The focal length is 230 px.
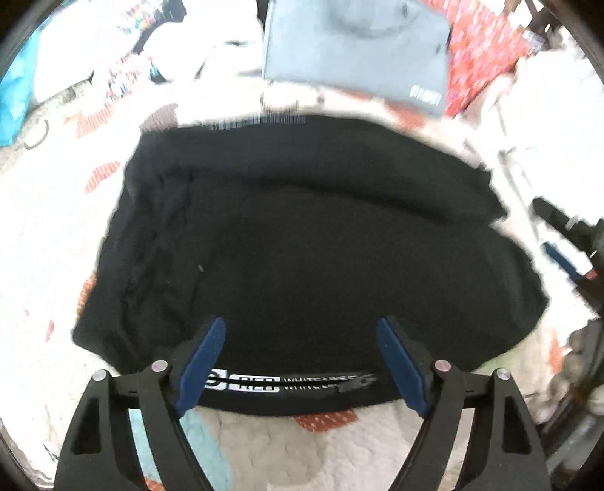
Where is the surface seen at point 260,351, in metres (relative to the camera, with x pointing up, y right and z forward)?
(-0.061, -0.026, 0.136)

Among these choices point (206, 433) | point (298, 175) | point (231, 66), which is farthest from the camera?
point (231, 66)

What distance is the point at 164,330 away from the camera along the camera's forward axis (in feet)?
0.430

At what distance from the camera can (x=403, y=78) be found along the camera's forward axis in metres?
0.322

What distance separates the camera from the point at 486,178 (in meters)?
0.293

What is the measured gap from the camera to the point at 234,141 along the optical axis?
21.4 centimetres

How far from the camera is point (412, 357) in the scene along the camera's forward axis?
2.92 inches

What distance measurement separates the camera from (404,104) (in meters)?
0.354

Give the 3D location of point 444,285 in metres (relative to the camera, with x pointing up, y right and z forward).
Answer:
(-0.029, 0.132, 0.182)

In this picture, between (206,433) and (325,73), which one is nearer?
(206,433)

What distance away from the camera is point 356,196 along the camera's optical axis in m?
0.205

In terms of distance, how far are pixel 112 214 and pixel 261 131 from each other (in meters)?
0.182

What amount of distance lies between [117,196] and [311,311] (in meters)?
0.227

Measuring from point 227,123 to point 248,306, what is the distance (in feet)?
0.717

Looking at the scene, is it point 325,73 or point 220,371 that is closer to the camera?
point 220,371

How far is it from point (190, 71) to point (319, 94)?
235 mm

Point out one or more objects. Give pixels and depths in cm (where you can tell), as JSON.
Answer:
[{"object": "white-lettered waistband", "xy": [286, 382], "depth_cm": 13.0}, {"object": "heart-patterned quilt", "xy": [49, 234]}]

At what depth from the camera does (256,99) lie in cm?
28.9
